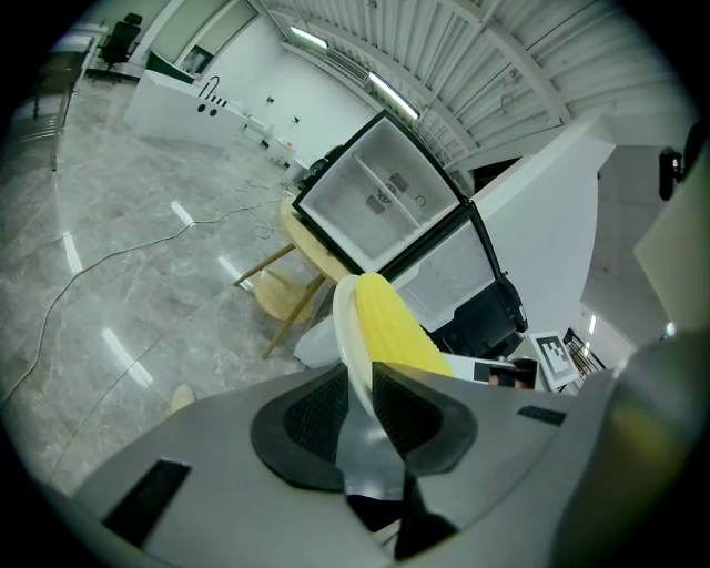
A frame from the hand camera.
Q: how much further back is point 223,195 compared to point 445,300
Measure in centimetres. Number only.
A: 63.5
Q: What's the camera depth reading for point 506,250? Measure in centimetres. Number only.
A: 61.6
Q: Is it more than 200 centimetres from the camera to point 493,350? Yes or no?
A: No.
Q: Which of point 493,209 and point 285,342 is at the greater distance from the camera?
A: point 285,342
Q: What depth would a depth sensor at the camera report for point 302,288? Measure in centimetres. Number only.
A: 103.8
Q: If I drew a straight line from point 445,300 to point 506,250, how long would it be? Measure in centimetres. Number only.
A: 39.3
